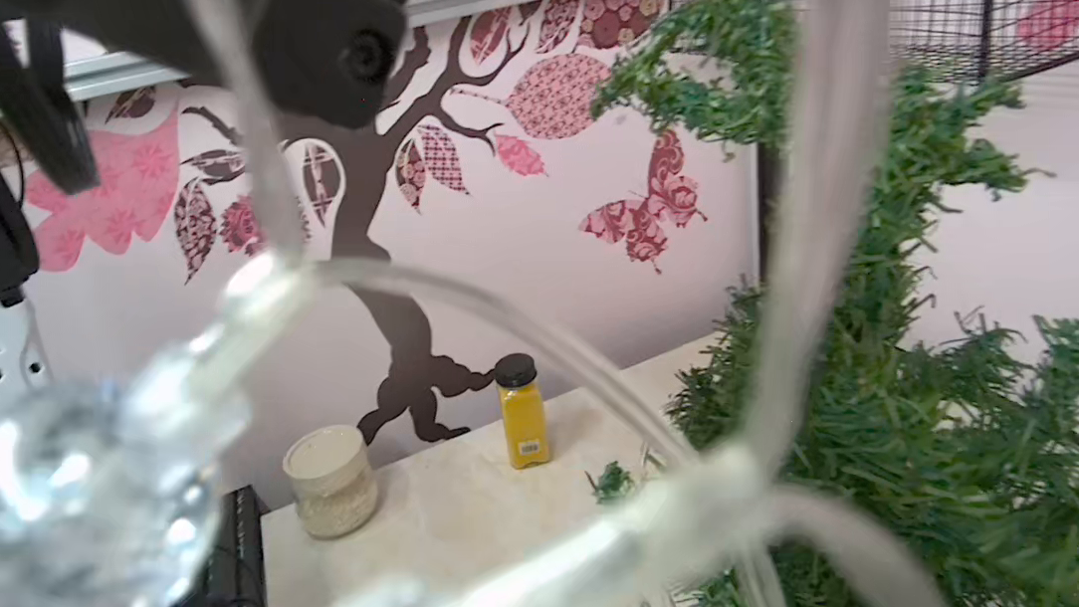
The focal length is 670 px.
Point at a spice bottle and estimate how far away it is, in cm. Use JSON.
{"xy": [521, 414], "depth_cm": 68.5}
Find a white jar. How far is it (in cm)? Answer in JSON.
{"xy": [331, 481], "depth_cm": 64.0}
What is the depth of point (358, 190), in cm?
71.9
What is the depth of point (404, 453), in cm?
82.9
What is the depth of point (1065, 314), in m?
0.65
